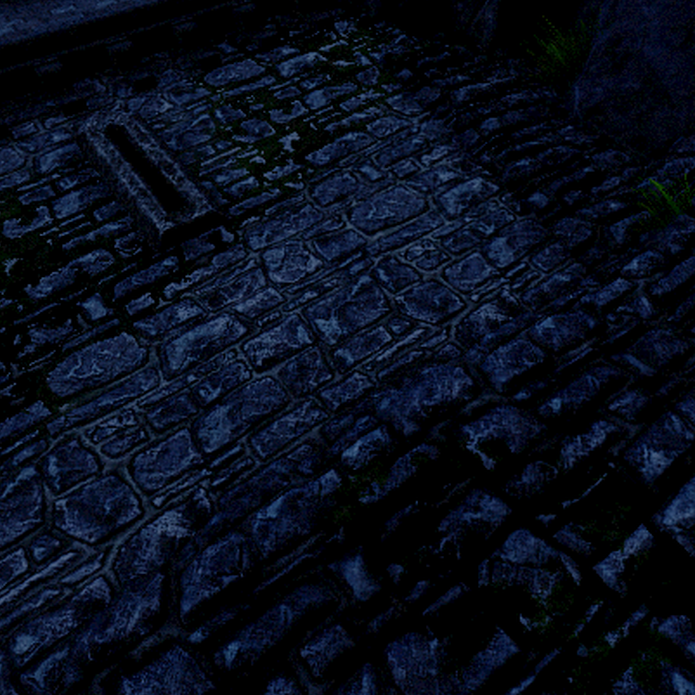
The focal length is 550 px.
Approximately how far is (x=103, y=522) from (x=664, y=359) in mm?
4809

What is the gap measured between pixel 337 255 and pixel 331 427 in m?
2.07

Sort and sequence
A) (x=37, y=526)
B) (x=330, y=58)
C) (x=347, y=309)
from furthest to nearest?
1. (x=330, y=58)
2. (x=347, y=309)
3. (x=37, y=526)

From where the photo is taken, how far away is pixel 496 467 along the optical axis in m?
4.06

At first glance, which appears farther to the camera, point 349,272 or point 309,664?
point 349,272

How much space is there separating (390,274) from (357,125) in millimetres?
2680

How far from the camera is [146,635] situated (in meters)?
3.72

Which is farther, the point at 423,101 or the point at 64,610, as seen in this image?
the point at 423,101

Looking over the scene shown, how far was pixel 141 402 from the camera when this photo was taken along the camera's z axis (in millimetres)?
4956

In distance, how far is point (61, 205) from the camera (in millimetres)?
6505

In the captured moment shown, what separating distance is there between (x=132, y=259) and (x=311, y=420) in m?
2.77

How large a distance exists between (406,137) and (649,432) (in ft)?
15.8

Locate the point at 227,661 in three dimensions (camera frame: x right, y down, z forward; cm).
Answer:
(-75, 198, 345)

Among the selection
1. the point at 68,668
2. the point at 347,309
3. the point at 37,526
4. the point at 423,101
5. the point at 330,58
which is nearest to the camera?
the point at 68,668

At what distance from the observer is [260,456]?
4.64m

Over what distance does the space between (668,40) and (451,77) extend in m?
2.73

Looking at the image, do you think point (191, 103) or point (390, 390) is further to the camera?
point (191, 103)

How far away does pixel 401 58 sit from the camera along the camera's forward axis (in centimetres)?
818

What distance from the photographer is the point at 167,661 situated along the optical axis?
356cm

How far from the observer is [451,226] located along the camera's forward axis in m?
6.27

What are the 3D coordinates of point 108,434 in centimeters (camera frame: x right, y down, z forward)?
(-204, 75, 478)

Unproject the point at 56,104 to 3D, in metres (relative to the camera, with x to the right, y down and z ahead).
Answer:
(-3.89, -3.23, 7.66)

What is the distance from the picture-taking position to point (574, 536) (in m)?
3.67
